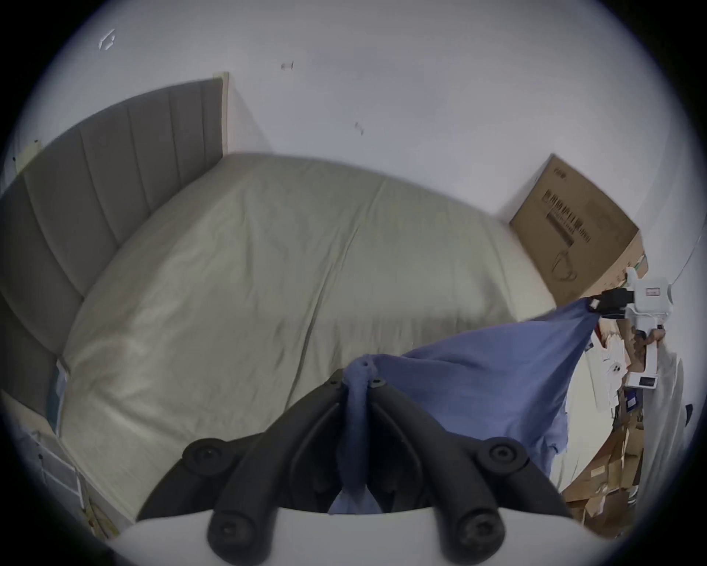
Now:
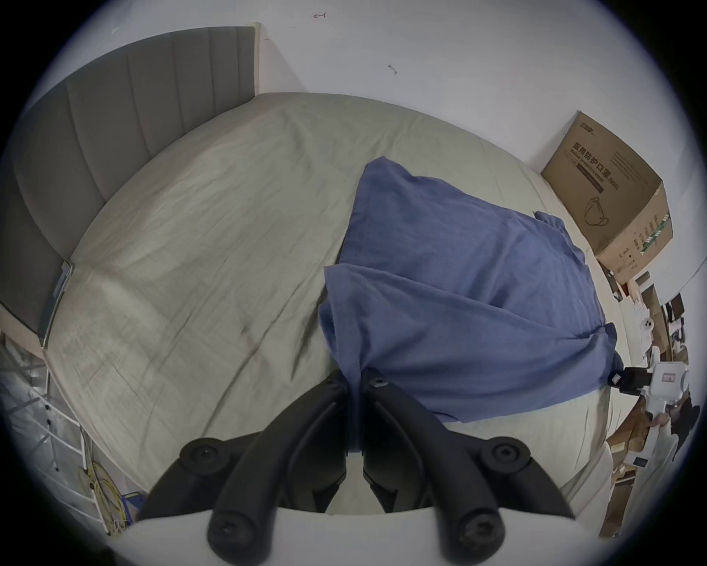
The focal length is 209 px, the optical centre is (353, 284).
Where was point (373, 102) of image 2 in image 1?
[339, 168]
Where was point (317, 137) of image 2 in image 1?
[269, 246]
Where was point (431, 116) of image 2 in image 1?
[398, 177]
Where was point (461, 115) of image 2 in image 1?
[430, 174]
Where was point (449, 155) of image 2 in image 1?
[406, 246]
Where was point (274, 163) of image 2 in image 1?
[227, 293]
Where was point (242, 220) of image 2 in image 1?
[205, 372]
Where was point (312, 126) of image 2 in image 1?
[267, 225]
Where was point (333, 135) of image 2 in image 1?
[286, 240]
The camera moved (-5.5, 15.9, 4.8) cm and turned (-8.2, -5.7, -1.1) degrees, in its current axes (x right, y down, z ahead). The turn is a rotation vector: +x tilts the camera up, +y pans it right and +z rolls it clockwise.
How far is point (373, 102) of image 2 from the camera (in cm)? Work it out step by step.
In image 1: (339, 168)
Lens distortion: too large to triangulate
Estimated depth ~ 62.0 cm
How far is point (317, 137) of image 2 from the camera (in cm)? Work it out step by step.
In image 1: (269, 246)
Lens distortion: too large to triangulate
Estimated depth ~ 35.2 cm
